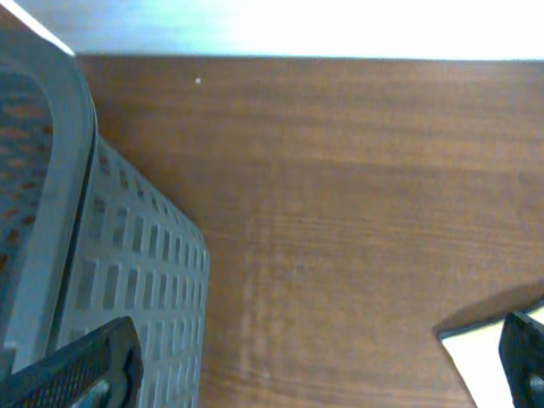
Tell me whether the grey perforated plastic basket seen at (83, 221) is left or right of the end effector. Left
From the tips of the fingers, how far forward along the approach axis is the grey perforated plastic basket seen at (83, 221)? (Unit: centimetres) 8.4 centimetres
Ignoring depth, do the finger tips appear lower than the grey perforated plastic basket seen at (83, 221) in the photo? Yes
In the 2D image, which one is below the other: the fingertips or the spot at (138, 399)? The spot at (138, 399)
